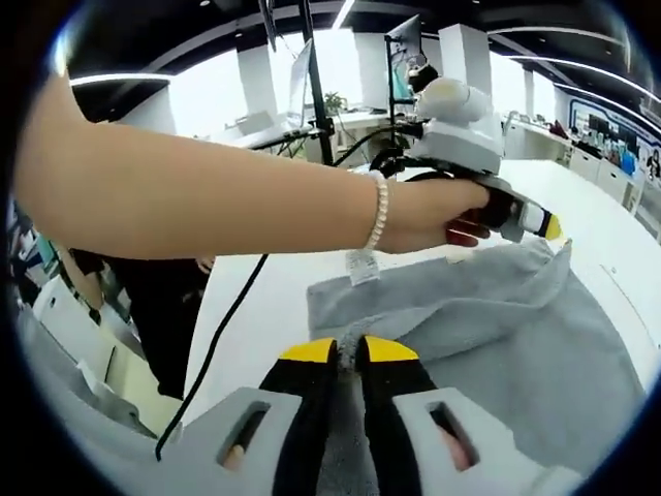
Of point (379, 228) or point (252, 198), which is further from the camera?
point (379, 228)

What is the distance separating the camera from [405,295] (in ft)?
0.686

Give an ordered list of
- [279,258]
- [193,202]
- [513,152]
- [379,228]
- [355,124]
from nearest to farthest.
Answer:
[193,202]
[379,228]
[279,258]
[355,124]
[513,152]

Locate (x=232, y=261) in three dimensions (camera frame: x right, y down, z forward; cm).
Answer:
(-15.8, 2.9, 28.9)

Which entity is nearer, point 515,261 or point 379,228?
point 379,228

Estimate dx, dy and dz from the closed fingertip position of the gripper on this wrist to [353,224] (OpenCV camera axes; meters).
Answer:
(-0.004, -0.066, 0.008)

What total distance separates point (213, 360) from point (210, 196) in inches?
6.58

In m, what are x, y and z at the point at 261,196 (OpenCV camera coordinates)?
(-0.043, -0.024, 0.109)

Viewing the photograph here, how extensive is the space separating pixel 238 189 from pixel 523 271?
0.296 m

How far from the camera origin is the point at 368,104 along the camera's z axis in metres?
3.976

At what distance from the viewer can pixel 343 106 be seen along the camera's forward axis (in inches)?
111.33

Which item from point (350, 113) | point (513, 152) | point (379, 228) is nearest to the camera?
point (379, 228)

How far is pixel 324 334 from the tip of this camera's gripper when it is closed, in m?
0.068

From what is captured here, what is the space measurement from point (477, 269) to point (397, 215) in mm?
152

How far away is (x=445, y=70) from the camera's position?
3.081 m

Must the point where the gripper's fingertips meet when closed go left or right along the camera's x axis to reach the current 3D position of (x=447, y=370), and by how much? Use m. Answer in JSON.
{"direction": "right", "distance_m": 0.075}

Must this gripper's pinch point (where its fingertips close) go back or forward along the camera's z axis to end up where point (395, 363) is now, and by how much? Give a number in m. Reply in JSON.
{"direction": "back", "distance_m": 0.048}

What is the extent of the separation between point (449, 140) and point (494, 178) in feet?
0.154

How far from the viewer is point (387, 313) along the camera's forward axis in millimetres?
189

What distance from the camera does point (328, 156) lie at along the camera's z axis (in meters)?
0.717

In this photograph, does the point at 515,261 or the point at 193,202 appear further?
the point at 515,261

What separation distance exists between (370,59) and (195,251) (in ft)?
16.882

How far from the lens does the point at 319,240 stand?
135mm

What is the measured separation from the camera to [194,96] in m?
3.066

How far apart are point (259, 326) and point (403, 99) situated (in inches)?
69.45

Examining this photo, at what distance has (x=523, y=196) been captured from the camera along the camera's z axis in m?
0.130

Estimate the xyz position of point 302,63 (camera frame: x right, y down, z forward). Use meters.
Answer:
(-0.113, -0.506, 0.460)
